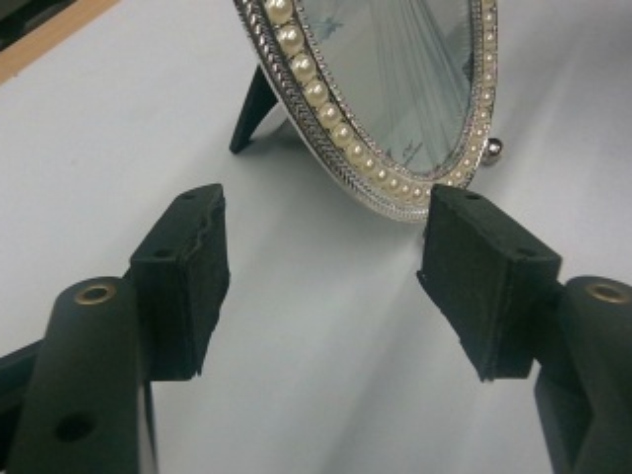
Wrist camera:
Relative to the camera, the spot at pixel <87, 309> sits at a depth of 7.3 cm.
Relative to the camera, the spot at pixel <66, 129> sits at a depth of 27.4 cm.
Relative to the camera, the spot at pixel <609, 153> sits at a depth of 21.0 cm.
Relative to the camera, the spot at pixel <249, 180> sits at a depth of 22.9 cm.
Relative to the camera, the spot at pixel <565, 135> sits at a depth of 22.1 cm.
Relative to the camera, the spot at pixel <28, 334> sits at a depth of 18.9 cm.
